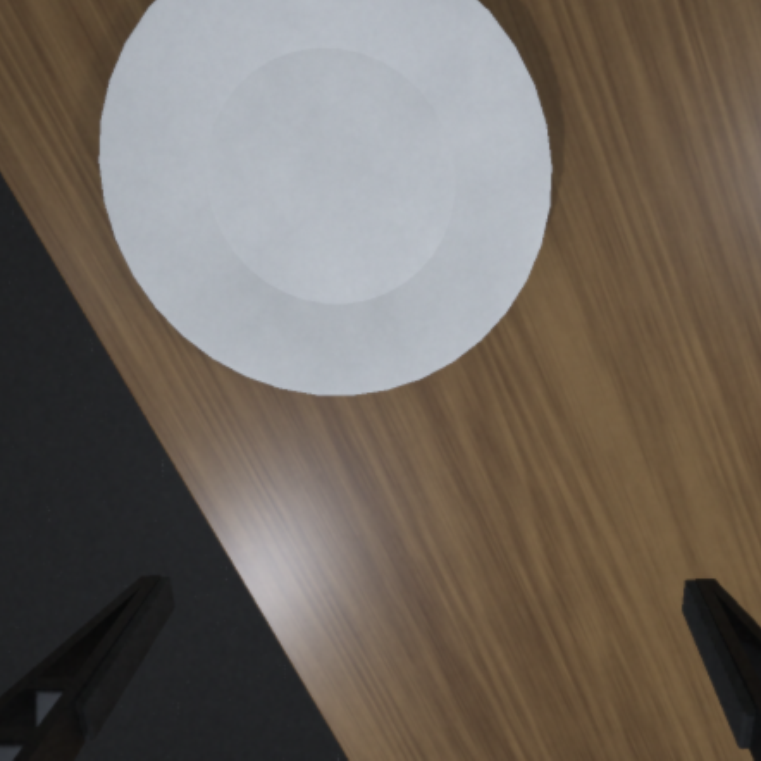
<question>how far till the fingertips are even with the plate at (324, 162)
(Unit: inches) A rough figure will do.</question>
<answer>12 inches</answer>
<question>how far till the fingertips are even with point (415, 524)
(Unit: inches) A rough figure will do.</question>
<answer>12 inches</answer>
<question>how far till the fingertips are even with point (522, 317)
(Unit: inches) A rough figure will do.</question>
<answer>12 inches</answer>
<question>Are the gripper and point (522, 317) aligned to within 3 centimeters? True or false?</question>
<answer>false</answer>
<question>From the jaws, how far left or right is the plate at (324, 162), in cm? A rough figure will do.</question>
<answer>8 centimeters to the left</answer>
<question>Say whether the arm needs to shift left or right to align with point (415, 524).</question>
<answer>left</answer>
